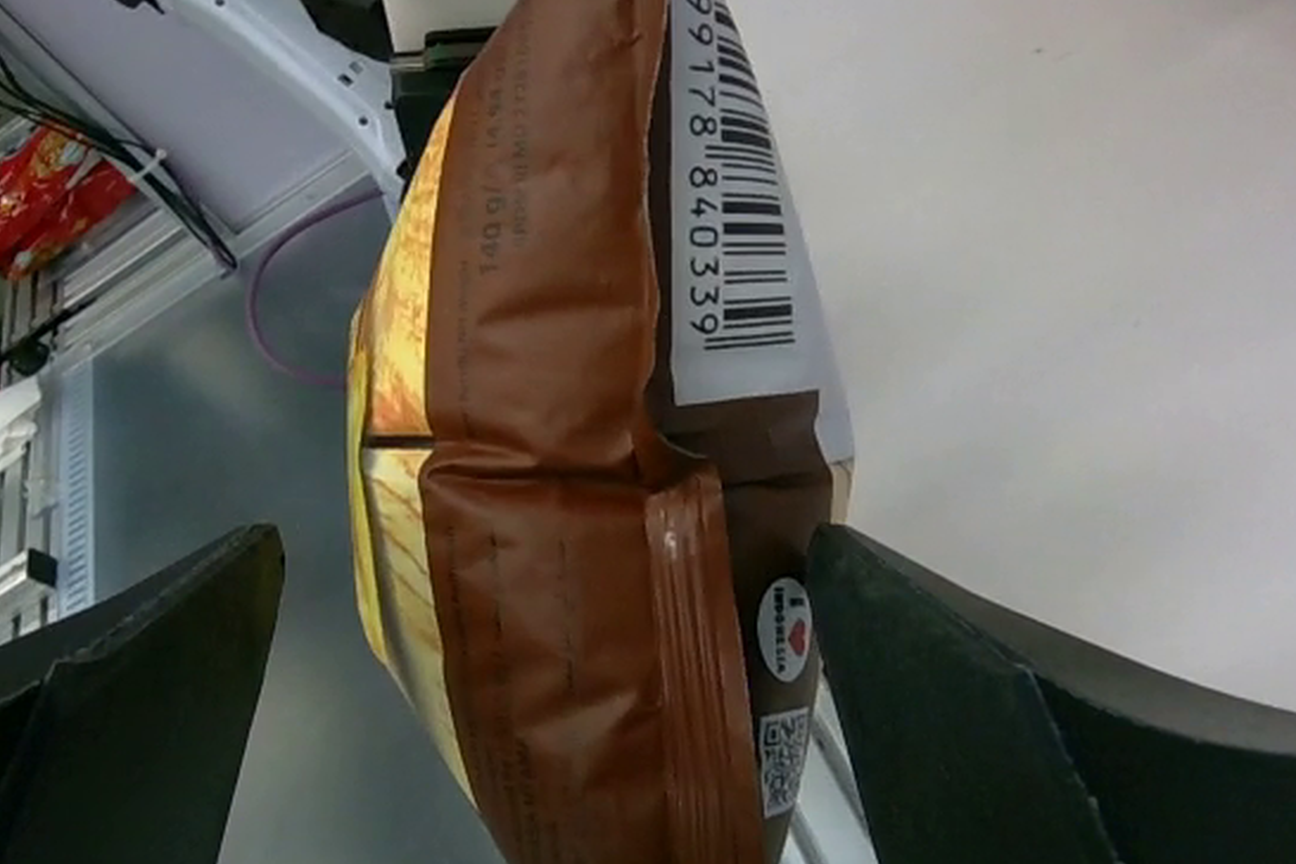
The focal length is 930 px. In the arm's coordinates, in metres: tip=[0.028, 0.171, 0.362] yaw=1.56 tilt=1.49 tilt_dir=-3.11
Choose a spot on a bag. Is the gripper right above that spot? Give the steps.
Bag: pixel (599, 426)
Spot straight below the gripper: (541, 534)
Error right in the image: about 0.018 m
Error up in the image: about 0.004 m
Image right, in the arm's axes = (cos(yaw), sin(yaw)) = (cos(1.56), sin(1.56)) = (0.011, 1.000)
Image up, in the arm's axes = (-sin(yaw), cos(yaw)) = (-1.000, 0.011)
Move = error right * image right + error up * image up = 0.018 * (0.011, 1.000) + 0.004 * (-1.000, 0.011) = (-0.004, 0.018) m
Goal = tip + move = (0.028, 0.171) + (-0.004, 0.018) = (0.024, 0.189) m
Length of the move = sqrt((-0.004)^2 + 0.018^2) = 0.018 m
Lined up (within 0.02 m)? 0.018 < 0.02, so yes
